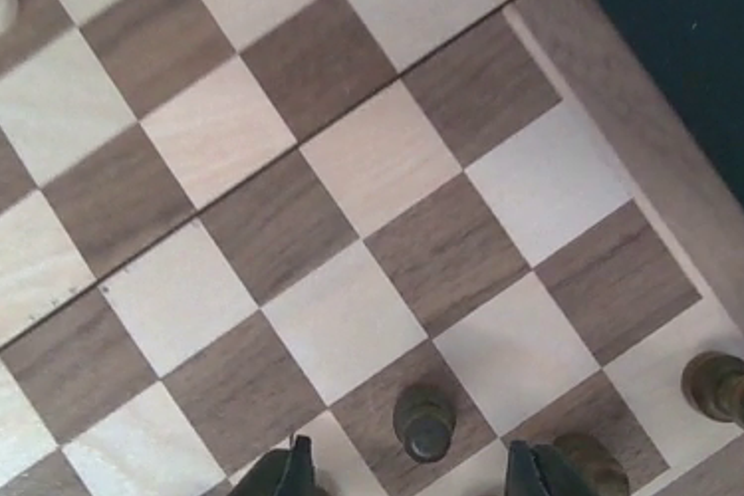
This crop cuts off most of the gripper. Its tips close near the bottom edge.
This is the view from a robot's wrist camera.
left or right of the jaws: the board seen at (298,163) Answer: Left!
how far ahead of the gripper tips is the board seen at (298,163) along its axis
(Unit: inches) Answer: About 4 inches, forward only.
